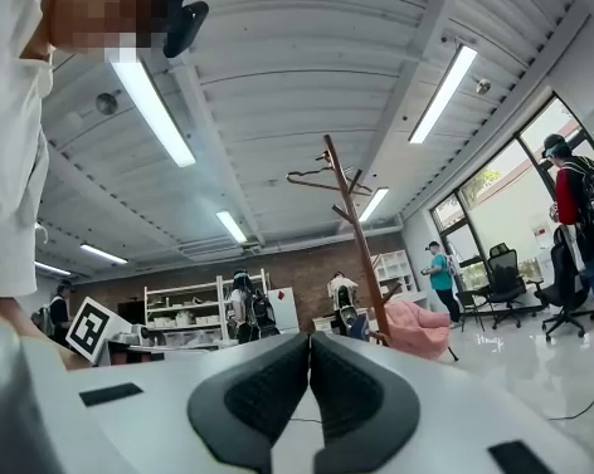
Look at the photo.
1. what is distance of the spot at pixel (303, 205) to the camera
3.65m.
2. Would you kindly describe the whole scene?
This is a wide-angle view of a bright indoor room with a white ceiling, a brick wall at the back and large windows on the right. Several people, some wearing caps and backpacks, are standing around the room among shelves, office chairs and other furniture. Dark gripper fingers are visible at the bottom of the picture.
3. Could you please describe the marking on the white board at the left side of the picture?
A black, square-shaped blocky marker pattern
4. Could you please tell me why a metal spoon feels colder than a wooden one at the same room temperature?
Metal conducts heat away from your hand faster than wood does, so it feels colder.
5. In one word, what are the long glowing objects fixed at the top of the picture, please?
Lights
